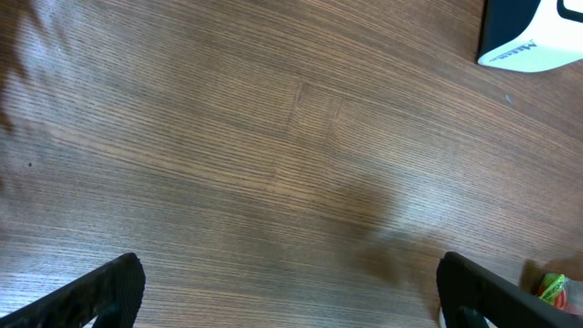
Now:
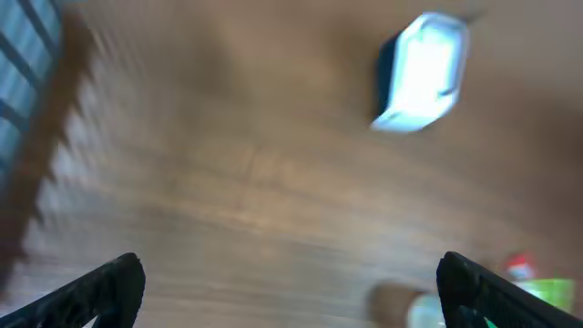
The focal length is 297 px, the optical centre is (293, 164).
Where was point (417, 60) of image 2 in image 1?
out of view
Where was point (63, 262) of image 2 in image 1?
[38, 239]
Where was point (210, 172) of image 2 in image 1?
[232, 123]
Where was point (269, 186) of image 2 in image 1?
[314, 145]
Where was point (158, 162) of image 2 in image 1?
[157, 106]
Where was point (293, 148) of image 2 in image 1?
[353, 90]
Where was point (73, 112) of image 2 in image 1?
[24, 23]
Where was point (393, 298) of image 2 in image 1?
hidden
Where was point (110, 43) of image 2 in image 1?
out of view
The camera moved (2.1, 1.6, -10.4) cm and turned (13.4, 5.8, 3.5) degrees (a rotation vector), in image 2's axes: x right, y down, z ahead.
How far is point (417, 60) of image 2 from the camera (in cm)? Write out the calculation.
Match in image 1: out of view, so can't triangulate
Estimated depth ≈ 35.0 cm
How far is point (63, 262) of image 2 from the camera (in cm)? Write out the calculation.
Match in image 1: (38, 239)
Lens distortion: small
Without the rotation = (38, 239) rotated by (-13.4, -5.8, -3.5) degrees = (-44, 353)
Parallax in x = -44 - 63 = -107 px
Pixels from centre = -44 - 293 = -337 px
Depth = (focal length * move right - pixels from centre * move ahead) / parallax = (297 * 2.1 - (-337) * (-10.4)) / (-107) = (623.7 - 3504.8) / (-107) = -2881.1 / (-107) = 26.9 cm
